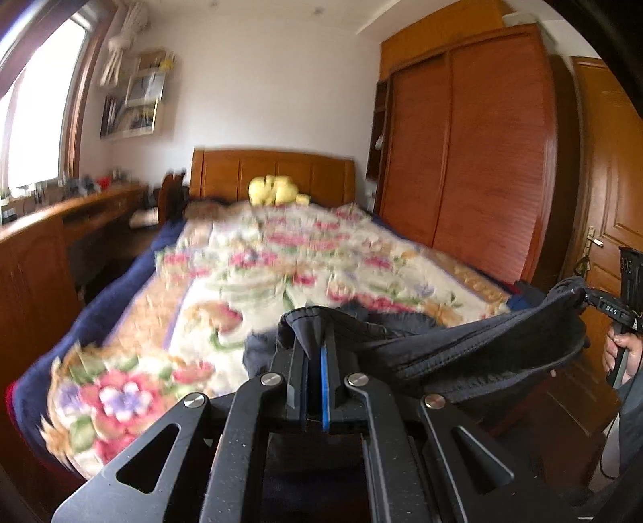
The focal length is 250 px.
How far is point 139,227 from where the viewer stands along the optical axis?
1354 mm

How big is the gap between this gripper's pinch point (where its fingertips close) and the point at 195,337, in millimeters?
466

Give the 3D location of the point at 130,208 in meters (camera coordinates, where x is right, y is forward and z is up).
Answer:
(-1.380, 1.431, 0.464)

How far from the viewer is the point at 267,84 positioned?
1.694 meters

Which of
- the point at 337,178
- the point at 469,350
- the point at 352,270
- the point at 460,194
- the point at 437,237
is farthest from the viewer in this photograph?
the point at 337,178

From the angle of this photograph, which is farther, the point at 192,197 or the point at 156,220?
the point at 192,197

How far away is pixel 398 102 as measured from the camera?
1576mm

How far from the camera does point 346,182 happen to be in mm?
2170

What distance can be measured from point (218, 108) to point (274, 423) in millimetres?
2302

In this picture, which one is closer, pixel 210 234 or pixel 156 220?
pixel 210 234

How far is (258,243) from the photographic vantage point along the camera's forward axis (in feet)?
3.739

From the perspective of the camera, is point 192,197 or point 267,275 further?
point 192,197

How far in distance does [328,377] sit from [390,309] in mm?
692

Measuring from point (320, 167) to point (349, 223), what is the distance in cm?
72.1

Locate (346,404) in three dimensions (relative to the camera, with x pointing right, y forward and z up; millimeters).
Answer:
(9, 66, -40)

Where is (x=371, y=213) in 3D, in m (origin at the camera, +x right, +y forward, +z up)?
(0.443, 1.942, 0.458)

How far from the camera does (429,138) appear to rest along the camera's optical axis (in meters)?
1.328

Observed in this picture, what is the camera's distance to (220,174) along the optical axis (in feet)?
5.997

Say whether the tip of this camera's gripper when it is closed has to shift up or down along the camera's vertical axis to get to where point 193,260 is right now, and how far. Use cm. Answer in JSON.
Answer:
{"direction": "up", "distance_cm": 7.3}

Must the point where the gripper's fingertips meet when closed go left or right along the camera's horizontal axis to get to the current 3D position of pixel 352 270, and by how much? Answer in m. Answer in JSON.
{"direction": "right", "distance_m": 0.139}

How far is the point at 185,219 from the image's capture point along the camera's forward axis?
1.383 m

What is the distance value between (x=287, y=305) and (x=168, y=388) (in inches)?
15.56

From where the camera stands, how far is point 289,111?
185.5cm

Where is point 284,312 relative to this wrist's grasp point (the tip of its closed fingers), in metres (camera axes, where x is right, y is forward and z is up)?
(-0.083, 0.518, -0.076)

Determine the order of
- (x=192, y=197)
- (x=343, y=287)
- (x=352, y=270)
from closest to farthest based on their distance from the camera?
(x=343, y=287) < (x=352, y=270) < (x=192, y=197)

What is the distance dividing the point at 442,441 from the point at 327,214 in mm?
1789

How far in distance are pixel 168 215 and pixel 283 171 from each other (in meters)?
1.061
